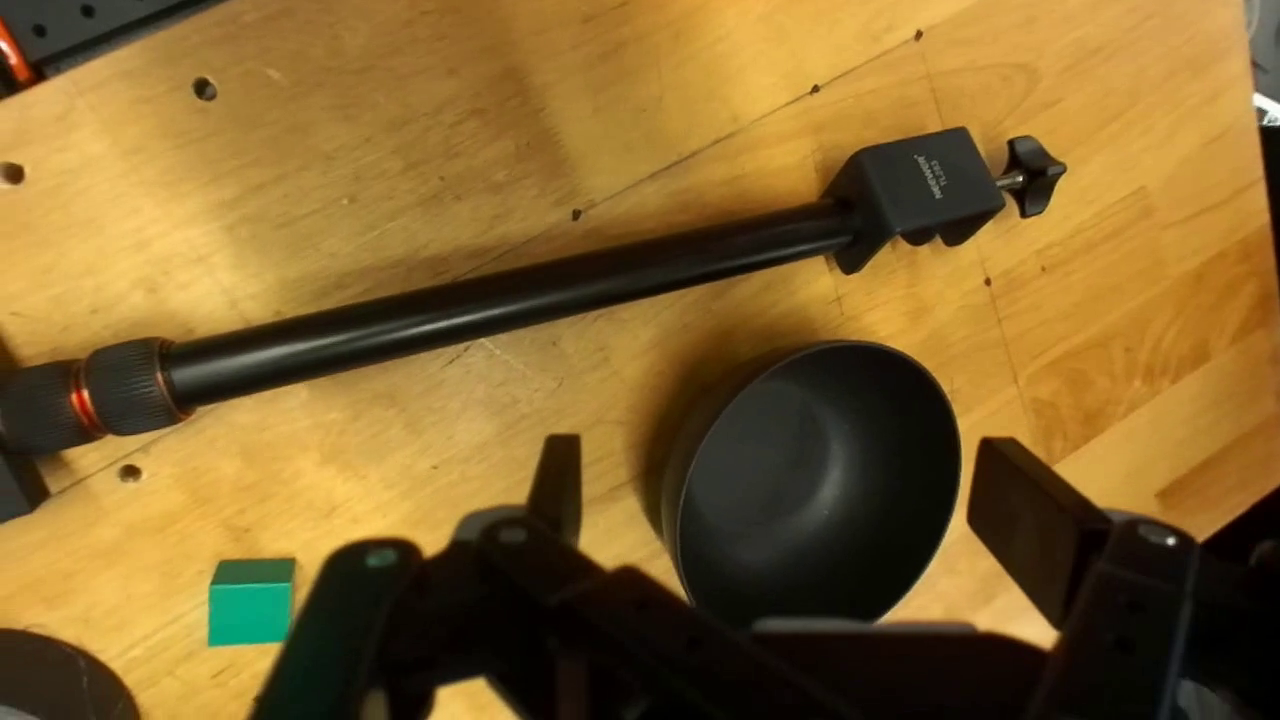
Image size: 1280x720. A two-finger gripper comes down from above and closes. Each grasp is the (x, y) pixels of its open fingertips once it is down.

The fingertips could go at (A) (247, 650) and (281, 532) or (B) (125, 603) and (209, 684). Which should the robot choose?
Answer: A

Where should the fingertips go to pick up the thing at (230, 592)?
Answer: [[192, 596], [319, 590]]

